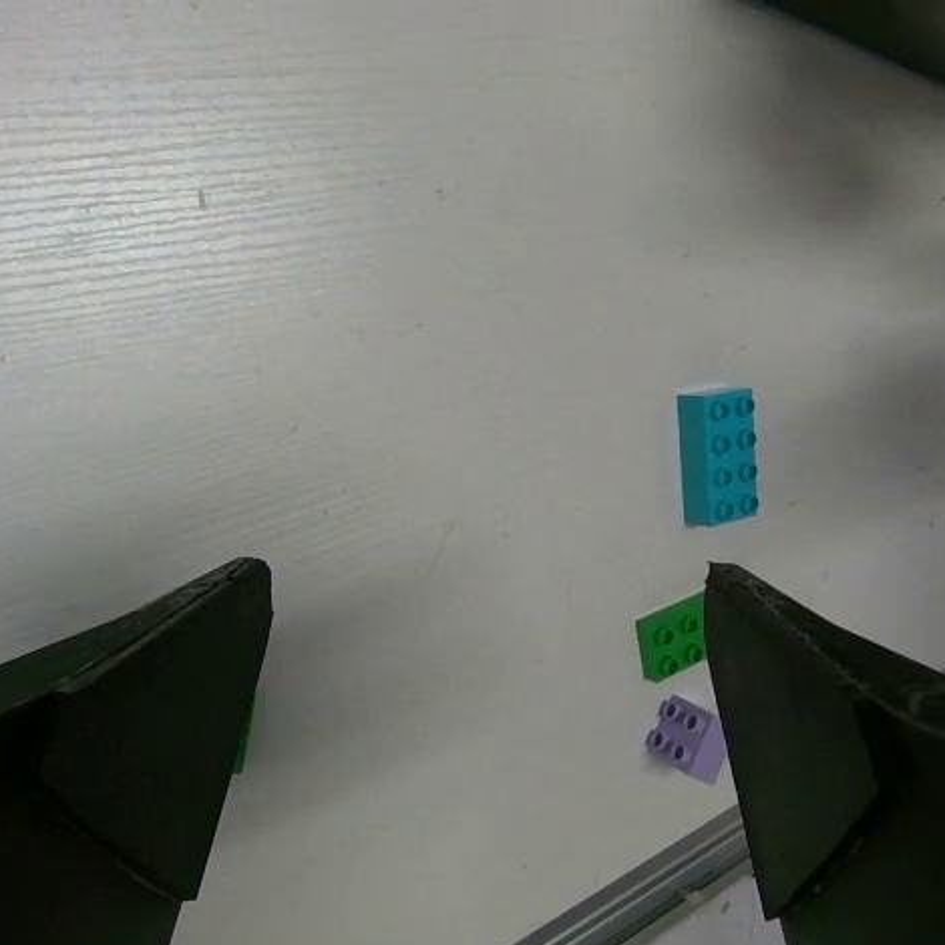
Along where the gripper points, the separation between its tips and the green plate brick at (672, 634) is 10.9 cm.
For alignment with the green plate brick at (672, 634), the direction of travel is right.
